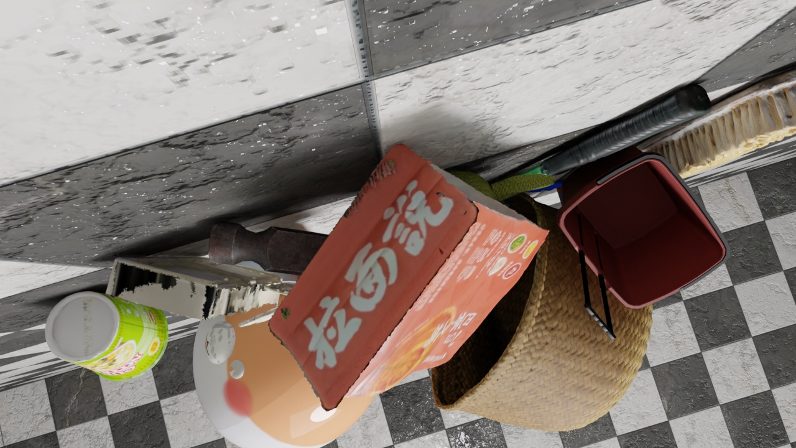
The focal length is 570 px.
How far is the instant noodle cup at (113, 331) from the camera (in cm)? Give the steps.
Edges: (46, 319), (164, 352)
Actual size across the view ~ 13.0 cm
Size in the image = sqrt((164 - 46)**2 + (352 - 319)**2) = 123 px
Distance from the camera = focal length * actual size / size in the image = 570 * 13.0 / 123 = 60.2 cm
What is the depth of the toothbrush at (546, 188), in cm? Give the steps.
Edges: (527, 191), (561, 182)
Actual size across the view ~ 4.9 cm
Size in the image = sqrt((561 - 527)**2 + (191 - 182)**2) = 35 px
Distance from the camera = focal length * actual size / size in the image = 570 * 4.9 / 35 = 79.8 cm
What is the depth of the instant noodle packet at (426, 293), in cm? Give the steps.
Edges: (476, 190), (322, 406)
Actual size across the view ~ 20.7 cm
Size in the image = sqrt((476 - 322)**2 + (406 - 190)**2) = 265 px
Distance from the camera = focal length * actual size / size in the image = 570 * 20.7 / 265 = 44.5 cm
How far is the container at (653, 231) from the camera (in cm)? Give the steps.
Edges: (584, 164), (671, 294)
Actual size across the view ~ 15.4 cm
Size in the image = sqrt((671 - 584)**2 + (294 - 164)**2) = 156 px
Distance from the camera = focal length * actual size / size in the image = 570 * 15.4 / 156 = 56.3 cm
